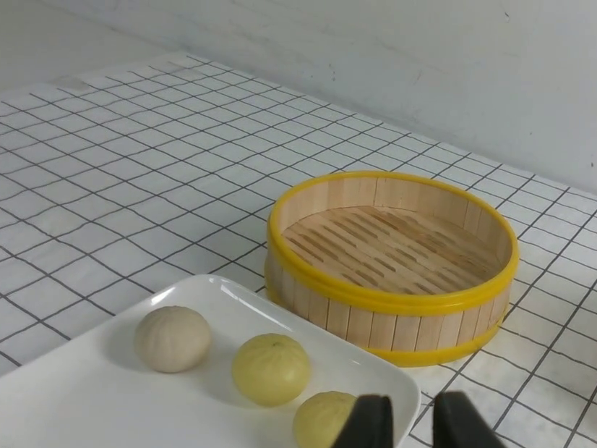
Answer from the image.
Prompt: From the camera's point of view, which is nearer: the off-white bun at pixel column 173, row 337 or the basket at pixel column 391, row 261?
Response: The off-white bun is in front.

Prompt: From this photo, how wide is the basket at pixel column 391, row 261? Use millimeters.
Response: 221 millimeters wide.

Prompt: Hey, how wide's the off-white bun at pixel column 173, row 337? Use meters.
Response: Somewhere near 0.054 meters.

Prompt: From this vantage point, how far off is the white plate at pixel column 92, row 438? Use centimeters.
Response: Close to 42.9 centimeters.

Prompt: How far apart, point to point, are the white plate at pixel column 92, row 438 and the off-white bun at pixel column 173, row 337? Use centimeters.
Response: Best guess: 8.3 centimeters.

